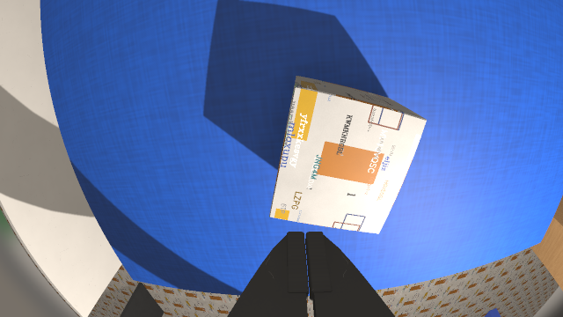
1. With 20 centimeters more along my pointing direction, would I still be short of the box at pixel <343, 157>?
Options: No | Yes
No
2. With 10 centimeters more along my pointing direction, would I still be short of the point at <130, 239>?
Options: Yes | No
Yes
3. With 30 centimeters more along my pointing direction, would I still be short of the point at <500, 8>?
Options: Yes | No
No
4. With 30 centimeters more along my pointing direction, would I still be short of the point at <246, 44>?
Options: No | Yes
No
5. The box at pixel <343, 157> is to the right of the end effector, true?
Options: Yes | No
Yes
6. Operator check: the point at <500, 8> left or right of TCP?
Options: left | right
right
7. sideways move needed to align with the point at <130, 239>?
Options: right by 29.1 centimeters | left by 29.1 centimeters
left by 29.1 centimeters
